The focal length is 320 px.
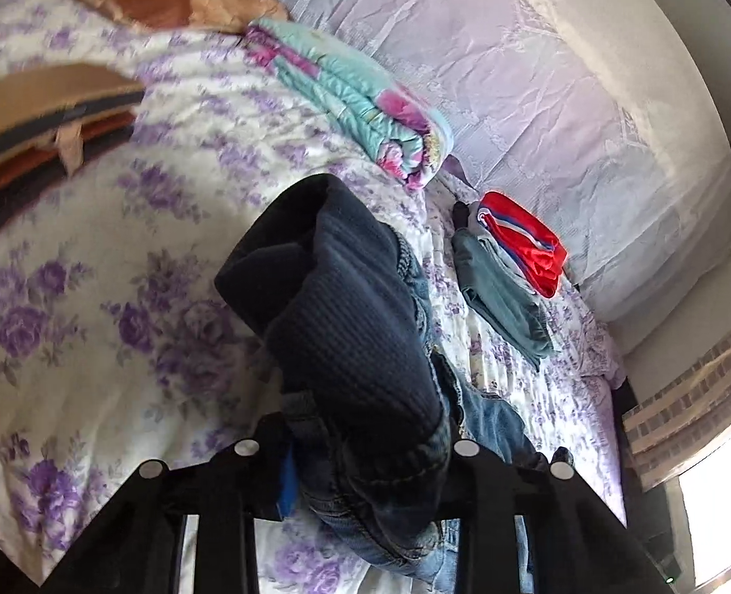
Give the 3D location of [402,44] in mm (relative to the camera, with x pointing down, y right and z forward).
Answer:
(-688, 106, 674)

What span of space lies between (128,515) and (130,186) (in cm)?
16.3

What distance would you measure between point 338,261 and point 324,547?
11.8 centimetres

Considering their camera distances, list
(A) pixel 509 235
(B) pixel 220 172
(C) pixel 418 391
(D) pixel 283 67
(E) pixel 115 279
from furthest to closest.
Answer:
(A) pixel 509 235, (D) pixel 283 67, (B) pixel 220 172, (E) pixel 115 279, (C) pixel 418 391

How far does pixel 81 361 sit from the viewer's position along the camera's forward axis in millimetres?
79

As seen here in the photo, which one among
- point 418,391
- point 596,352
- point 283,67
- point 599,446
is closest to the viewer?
point 418,391

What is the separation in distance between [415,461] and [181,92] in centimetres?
33.5

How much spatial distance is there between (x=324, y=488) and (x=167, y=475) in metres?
0.05

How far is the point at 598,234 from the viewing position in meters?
0.78

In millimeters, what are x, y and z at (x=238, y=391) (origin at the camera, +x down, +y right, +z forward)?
(39, -53, 122)

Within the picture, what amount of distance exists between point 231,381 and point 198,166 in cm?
15.3

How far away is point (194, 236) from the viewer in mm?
152

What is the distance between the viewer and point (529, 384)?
0.43m

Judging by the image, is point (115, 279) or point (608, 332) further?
point (608, 332)

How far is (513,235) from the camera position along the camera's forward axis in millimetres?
572

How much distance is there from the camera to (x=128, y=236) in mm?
120

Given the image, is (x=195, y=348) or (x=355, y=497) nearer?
(x=355, y=497)

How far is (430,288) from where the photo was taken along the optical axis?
1.185 feet

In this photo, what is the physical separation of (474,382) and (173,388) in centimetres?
29.1

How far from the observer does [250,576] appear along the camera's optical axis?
0.129ft

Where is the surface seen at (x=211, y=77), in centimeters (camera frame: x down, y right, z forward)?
(-25.5, -17.4, 27.4)

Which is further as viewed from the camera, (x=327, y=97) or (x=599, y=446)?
(x=599, y=446)

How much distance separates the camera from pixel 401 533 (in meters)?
0.07
